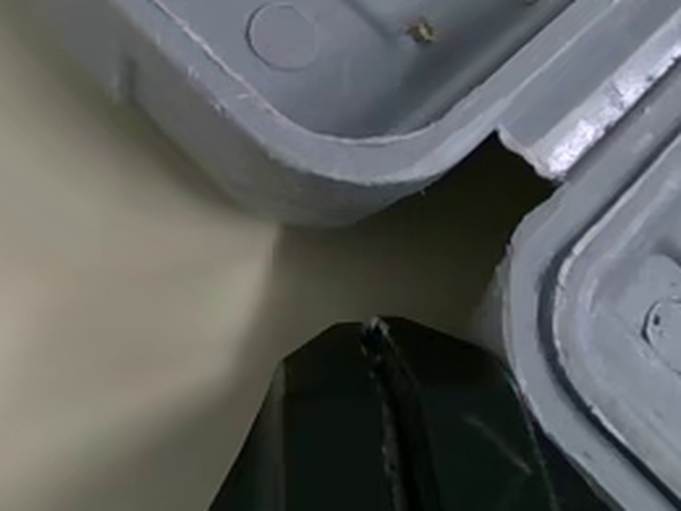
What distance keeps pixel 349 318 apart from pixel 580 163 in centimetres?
2.5

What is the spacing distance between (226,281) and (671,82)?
4.4 cm

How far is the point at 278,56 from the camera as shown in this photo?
0.340ft

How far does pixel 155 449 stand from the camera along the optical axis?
0.092 meters

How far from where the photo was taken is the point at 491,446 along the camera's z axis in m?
0.071

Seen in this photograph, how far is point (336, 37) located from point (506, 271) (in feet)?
0.116

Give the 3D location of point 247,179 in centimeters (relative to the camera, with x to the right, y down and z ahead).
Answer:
(-0.8, -0.7, 9.0)

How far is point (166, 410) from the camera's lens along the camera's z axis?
94mm

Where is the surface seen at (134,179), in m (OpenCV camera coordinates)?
(-0.020, -0.007, 0.099)

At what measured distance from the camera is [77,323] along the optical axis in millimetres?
94

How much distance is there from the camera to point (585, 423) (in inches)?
3.09

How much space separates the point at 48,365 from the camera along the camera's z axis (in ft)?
0.303

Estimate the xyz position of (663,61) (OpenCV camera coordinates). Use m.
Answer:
(0.028, -0.017, 0.093)

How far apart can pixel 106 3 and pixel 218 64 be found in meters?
0.011

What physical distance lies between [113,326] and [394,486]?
0.037 m

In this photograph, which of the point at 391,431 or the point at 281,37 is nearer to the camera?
the point at 391,431

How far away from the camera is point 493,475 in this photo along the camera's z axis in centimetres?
6.9

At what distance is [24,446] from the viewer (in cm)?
8.9

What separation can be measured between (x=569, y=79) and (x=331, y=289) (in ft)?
0.094

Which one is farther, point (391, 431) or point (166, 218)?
point (166, 218)
